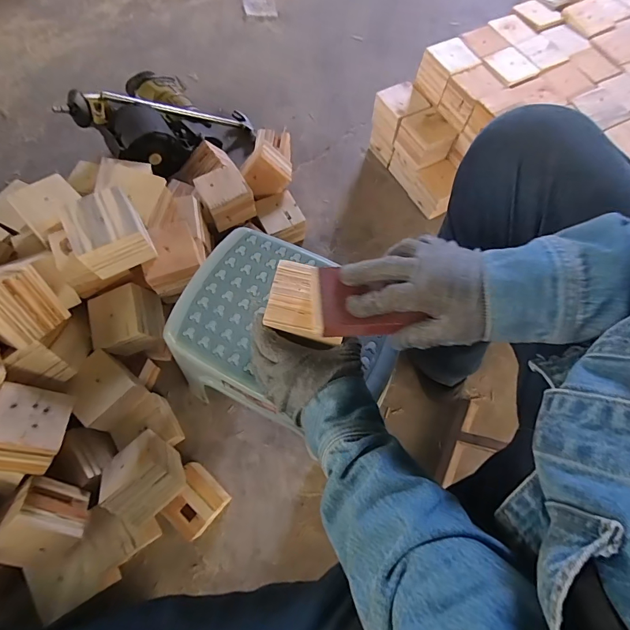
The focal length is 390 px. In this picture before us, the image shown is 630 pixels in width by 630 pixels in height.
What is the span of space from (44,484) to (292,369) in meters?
0.49

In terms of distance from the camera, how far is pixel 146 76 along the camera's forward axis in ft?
3.33

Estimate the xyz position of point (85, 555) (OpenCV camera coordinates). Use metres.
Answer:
(-0.379, 0.397, 0.642)

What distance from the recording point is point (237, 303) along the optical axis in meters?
0.55

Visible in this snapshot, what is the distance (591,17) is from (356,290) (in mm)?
1063

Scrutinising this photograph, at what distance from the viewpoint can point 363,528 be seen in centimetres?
32.0

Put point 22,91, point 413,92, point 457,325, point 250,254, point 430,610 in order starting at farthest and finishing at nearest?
point 22,91
point 413,92
point 250,254
point 457,325
point 430,610

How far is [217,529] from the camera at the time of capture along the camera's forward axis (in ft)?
2.37

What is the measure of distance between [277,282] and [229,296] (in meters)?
0.12

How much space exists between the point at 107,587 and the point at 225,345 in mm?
496

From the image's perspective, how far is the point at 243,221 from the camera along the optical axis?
85.9 centimetres

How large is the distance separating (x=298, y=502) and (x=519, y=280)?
1.955 ft

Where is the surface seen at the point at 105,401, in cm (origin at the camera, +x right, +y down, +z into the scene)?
(-34.9, 14.3, 64.7)

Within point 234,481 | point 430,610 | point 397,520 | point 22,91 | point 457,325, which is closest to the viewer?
point 430,610

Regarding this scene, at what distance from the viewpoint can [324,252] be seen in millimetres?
935

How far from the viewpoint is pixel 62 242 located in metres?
0.65

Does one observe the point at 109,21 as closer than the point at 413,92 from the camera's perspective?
No

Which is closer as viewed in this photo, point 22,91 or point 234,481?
point 234,481

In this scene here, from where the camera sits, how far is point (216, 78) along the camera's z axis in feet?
3.83

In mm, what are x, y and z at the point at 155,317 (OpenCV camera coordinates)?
(-291, 4, 709)

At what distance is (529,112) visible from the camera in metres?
0.46

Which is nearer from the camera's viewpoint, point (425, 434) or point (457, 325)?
point (457, 325)

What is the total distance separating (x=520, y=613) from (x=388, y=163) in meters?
0.98
